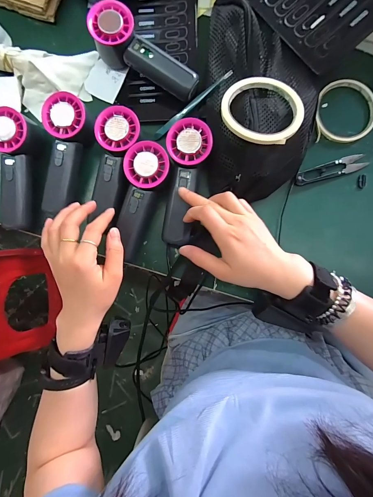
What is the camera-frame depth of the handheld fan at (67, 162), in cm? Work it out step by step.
Opposite edges: (55, 92), (56, 213)
Physical size across the view ≈ 16.9 cm
Size in the image = √((56 - 55)² + (213 - 92)²) = 121 px
Focal length ≈ 260 px
Distance = focal length × physical size / size in the image = 260 × 16.9 / 121 = 36.3 cm
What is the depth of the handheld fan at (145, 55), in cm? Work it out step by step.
Opposite edges: (89, 8), (186, 102)
Physical size across the view ≈ 18.4 cm
Size in the image = √((186 - 89)² + (102 - 8)²) = 135 px
Distance = focal length × physical size / size in the image = 260 × 18.4 / 135 = 35.4 cm
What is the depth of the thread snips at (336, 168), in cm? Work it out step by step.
Opposite edges: (295, 185), (366, 162)
Physical size across the view ≈ 10.3 cm
Size in the image = √((366 - 295)² + (185 - 162)²) = 75 px
Distance = focal length × physical size / size in the image = 260 × 10.3 / 75 = 35.7 cm
